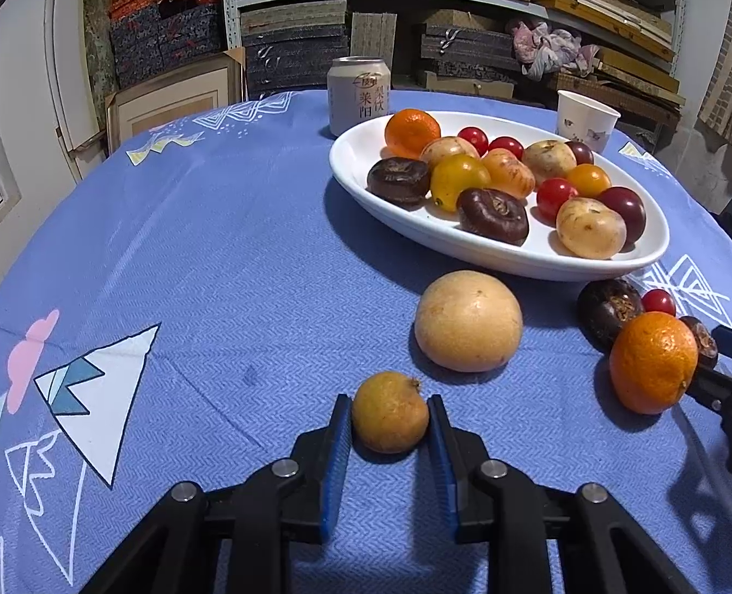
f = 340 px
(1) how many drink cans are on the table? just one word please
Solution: one
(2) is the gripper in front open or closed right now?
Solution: closed on a small round fruit
(3) Quick one: the small yellow fruit located at <390, 413> or pixel <141, 372>, which is farther out from the camera? Answer in JSON.
Solution: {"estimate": "pixel <141, 372>"}
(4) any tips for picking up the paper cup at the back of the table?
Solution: grip it lightly around the sides so it doesn't get crushed or tip over.
(5) If I'm looking through this camera, how far away is pixel <540, 165>? (in centimetres) Roughly is fine. Answer in JSON.
Solution: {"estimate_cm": 22}
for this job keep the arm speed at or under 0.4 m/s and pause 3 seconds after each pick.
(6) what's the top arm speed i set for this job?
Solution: 0.4 m/s
